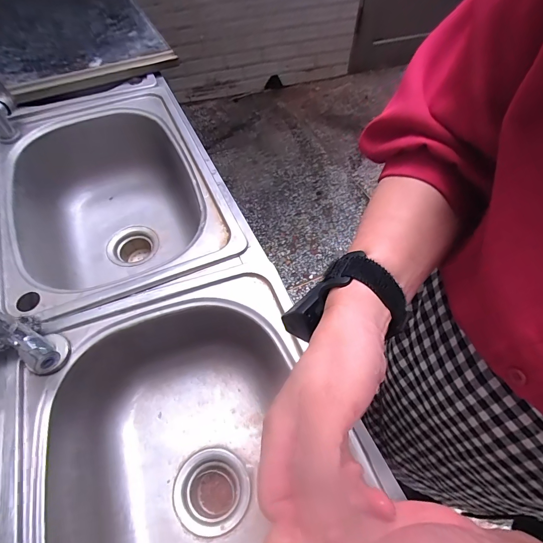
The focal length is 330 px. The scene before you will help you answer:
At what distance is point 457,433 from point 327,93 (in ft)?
6.904

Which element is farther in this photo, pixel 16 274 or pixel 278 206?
pixel 278 206

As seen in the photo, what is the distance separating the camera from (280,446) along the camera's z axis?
174 millimetres

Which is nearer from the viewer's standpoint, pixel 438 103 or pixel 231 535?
pixel 438 103

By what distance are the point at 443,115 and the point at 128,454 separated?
1.808 ft

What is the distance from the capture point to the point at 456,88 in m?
0.254

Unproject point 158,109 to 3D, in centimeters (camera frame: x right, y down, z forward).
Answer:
(-23.4, -32.6, 70.9)

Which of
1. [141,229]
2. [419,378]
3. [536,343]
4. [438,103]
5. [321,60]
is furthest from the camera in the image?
[321,60]

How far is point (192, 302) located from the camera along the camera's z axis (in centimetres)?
44.3

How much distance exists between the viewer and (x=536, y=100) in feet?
0.604

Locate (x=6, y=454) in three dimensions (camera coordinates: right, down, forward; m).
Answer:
(-0.294, 0.203, 0.333)

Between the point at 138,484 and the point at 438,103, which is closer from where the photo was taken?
the point at 438,103

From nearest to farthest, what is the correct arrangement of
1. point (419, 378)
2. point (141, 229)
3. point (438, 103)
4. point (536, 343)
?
1. point (536, 343)
2. point (438, 103)
3. point (419, 378)
4. point (141, 229)

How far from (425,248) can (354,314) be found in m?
0.092

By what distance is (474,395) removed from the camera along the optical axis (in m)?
0.295

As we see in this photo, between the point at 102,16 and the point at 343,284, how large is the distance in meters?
1.127

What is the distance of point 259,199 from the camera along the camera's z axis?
1.644m

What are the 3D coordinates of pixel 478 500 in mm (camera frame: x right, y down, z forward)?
(231, 259, 350)

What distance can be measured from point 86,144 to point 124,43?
11.92 inches

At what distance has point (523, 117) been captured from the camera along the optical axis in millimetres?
190

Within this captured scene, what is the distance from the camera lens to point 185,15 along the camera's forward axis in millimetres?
1914

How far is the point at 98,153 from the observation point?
2.384 ft

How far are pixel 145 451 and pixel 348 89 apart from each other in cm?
213.8
